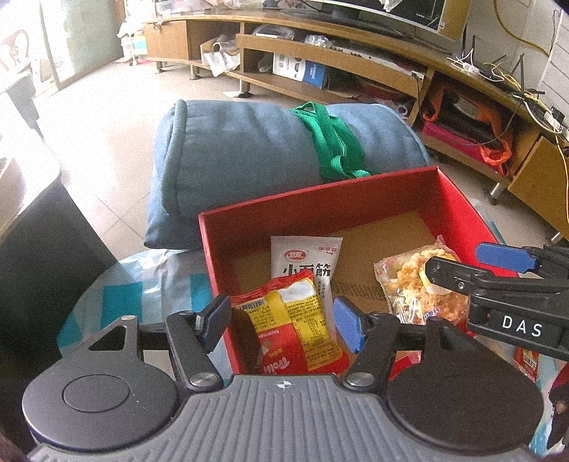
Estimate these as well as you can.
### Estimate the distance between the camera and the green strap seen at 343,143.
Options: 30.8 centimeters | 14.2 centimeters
30.8 centimeters

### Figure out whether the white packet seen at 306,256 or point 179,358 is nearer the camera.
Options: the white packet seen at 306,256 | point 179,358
point 179,358

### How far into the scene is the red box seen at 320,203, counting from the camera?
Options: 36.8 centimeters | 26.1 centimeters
26.1 centimeters

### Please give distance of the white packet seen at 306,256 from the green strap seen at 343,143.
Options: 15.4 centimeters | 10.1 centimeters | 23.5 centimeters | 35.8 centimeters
15.4 centimeters

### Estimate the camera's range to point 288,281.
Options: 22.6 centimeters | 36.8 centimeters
22.6 centimeters

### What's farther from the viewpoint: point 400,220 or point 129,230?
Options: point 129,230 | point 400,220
point 129,230

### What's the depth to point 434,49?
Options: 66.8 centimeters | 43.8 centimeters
66.8 centimeters

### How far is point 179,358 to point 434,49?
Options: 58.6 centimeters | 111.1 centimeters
111.1 centimeters

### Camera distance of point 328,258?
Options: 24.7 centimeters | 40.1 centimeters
24.7 centimeters

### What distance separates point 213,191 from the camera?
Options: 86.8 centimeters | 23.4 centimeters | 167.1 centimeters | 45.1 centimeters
23.4 centimeters

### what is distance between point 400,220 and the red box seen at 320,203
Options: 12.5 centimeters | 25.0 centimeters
12.5 centimeters

